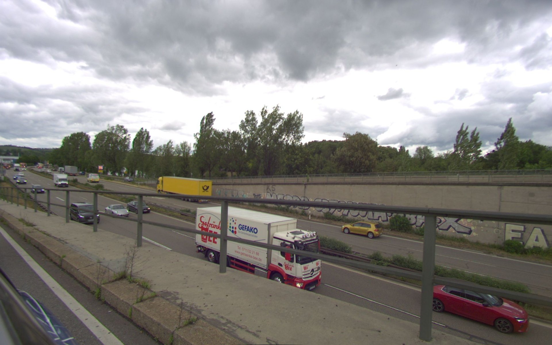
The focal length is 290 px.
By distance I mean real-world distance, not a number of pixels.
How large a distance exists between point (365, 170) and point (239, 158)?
28.9 meters

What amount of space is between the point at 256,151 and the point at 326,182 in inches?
809

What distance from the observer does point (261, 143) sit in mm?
61381

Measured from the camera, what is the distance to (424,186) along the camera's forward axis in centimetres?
3061

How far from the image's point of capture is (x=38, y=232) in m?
7.23

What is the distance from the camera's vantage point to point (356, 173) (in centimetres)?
4502

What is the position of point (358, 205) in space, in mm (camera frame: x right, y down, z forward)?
(10785, 4050, 35515)

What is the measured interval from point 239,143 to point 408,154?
3594 centimetres

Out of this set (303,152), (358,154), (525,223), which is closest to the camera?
(525,223)

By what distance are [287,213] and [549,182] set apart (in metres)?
29.7

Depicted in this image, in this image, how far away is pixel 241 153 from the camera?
74.5m

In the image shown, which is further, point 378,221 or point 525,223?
point 378,221

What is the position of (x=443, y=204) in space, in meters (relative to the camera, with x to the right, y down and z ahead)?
(17.58, 3.29, 29.43)

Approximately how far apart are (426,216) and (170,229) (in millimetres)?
26971

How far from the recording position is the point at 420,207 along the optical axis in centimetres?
3085

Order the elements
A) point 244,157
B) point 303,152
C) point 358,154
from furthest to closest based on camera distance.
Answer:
point 244,157, point 303,152, point 358,154

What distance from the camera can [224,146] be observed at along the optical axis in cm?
6817

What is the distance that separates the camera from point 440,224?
29.6 metres

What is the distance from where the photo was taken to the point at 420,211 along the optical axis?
101 ft

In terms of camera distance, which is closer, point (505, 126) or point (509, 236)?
point (509, 236)

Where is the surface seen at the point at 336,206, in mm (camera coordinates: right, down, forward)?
(8502, 4453, 37507)

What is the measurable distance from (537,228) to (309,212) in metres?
23.5

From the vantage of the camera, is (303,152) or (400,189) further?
(303,152)
